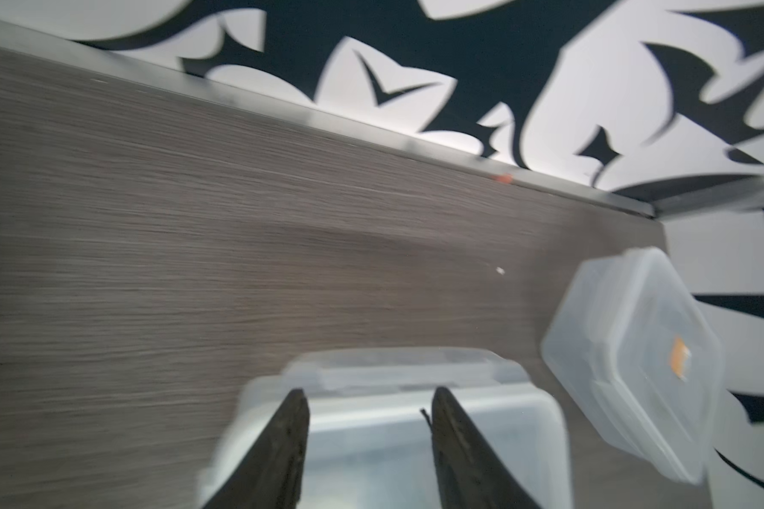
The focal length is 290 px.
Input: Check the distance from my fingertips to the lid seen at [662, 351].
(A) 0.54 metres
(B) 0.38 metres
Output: B
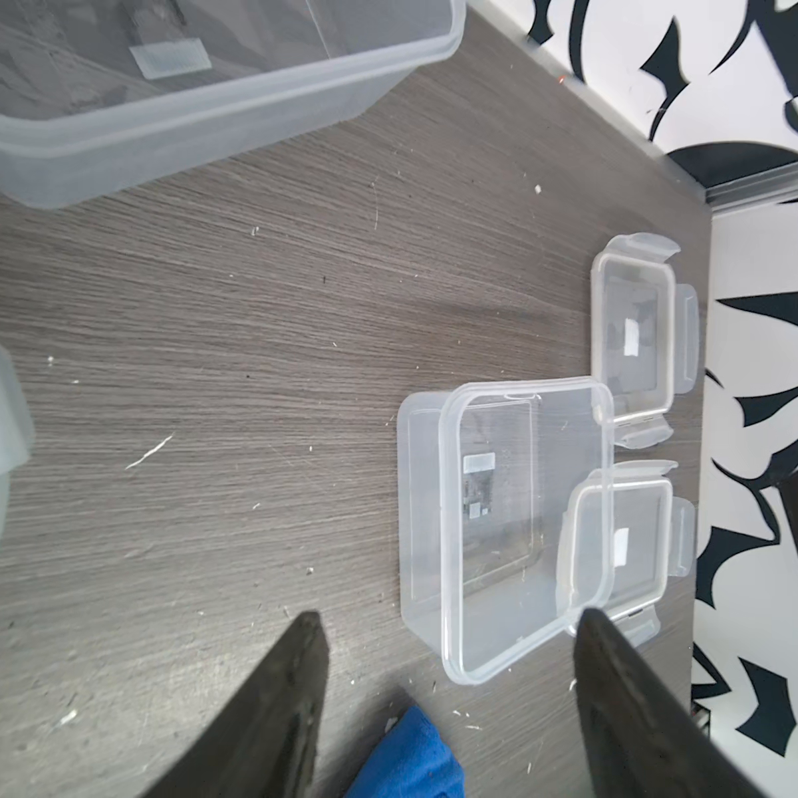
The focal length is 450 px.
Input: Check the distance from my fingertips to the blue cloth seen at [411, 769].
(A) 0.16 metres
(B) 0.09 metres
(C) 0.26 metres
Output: C
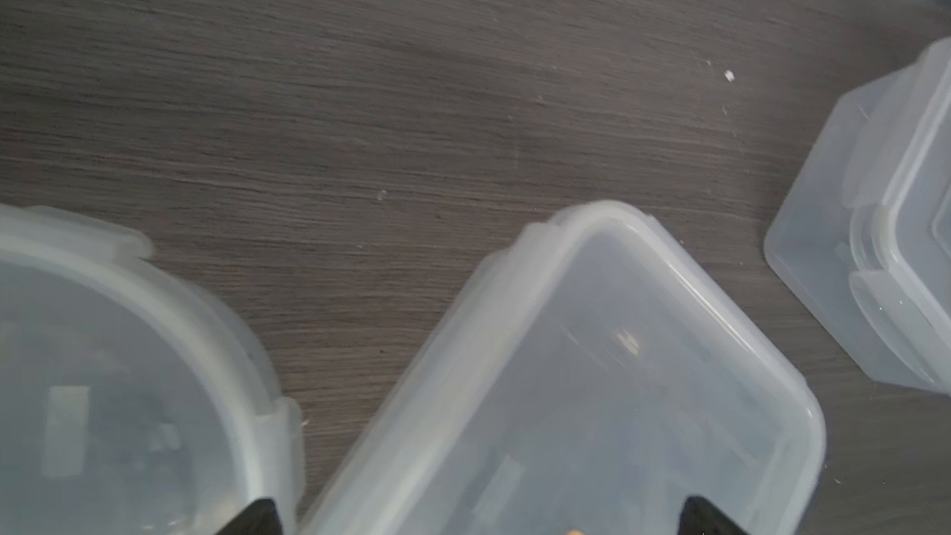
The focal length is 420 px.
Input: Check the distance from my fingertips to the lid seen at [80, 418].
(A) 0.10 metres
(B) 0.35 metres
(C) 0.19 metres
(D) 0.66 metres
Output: C
